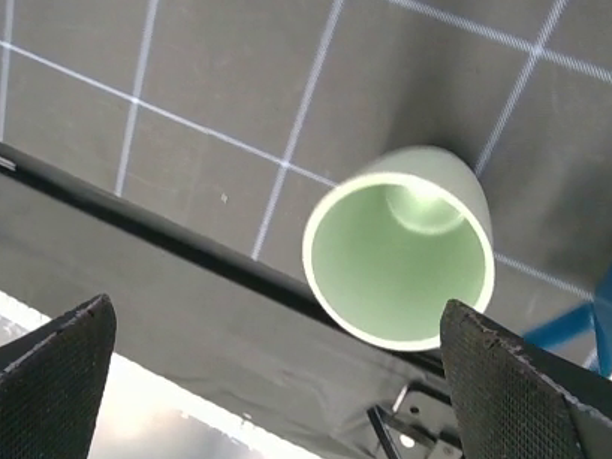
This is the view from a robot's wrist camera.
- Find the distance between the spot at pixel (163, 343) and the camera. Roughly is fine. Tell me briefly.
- Approximately 0.43 meters.
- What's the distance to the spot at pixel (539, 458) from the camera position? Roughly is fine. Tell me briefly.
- 0.09 meters, roughly.
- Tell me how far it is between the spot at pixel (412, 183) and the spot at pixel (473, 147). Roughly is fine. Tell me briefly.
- The distance is about 0.11 meters.
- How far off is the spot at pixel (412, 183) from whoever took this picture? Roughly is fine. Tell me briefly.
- It's about 0.23 meters away.
